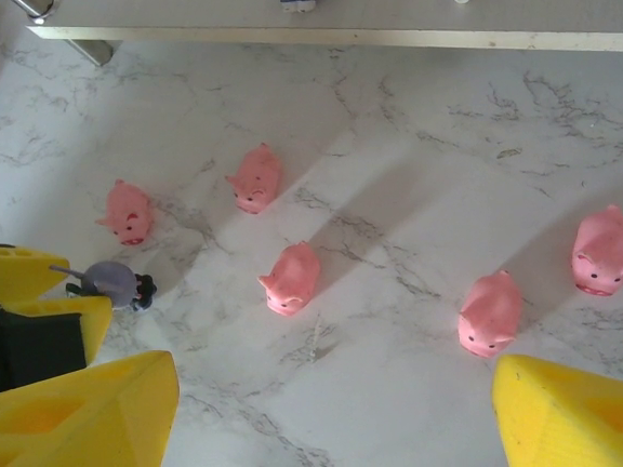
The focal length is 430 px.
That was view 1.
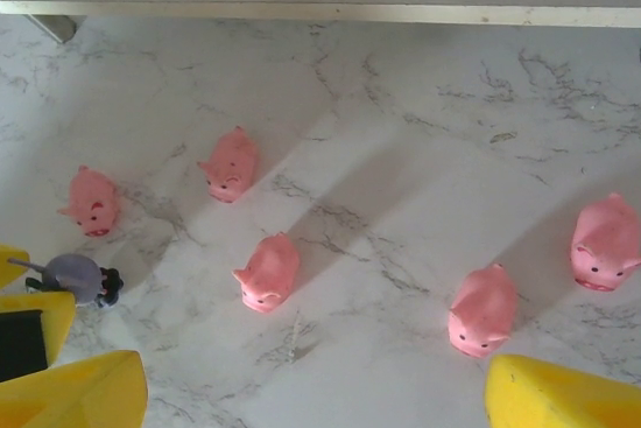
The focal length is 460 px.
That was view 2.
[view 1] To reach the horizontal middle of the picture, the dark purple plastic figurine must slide right.
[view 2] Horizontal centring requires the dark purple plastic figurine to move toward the right.
